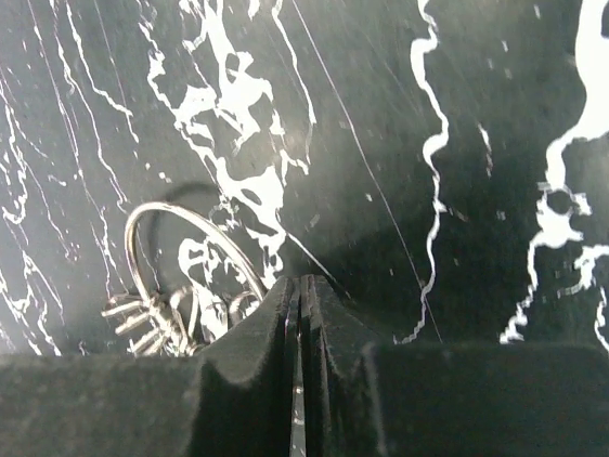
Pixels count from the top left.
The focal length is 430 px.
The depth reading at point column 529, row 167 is 10.2 centimeters.
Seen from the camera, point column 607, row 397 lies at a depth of 3.1 centimeters.
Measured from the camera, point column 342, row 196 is 13.2 centimeters away.
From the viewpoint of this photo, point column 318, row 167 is 13.2 centimeters away.
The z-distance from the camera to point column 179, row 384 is 3.5 centimeters.
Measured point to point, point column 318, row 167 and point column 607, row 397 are 10.7 centimeters apart.
